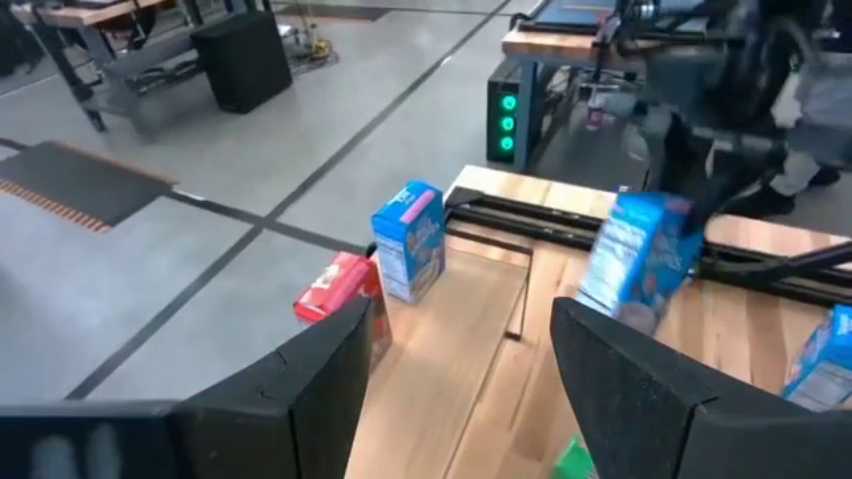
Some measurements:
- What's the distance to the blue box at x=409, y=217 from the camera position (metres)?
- Approximately 0.428 meters.
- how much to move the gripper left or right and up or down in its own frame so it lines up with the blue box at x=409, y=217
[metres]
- 0.030 meters to the left; 0.067 meters down.
